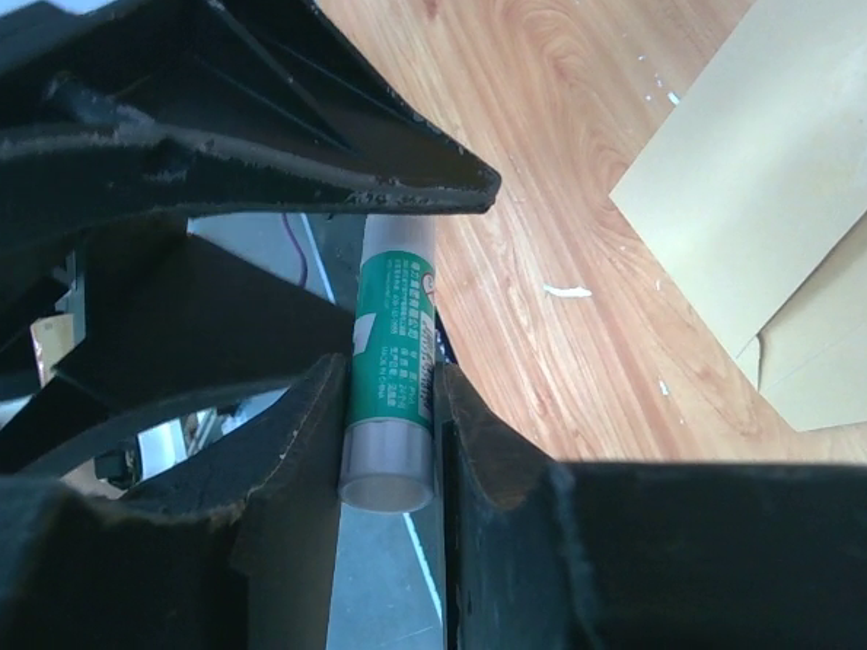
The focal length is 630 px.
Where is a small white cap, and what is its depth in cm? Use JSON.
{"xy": [388, 445], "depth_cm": 11.8}
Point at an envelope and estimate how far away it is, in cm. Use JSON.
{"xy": [847, 257], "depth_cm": 21.0}
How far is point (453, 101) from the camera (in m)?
0.390
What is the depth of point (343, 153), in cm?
12.9
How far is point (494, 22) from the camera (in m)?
0.351
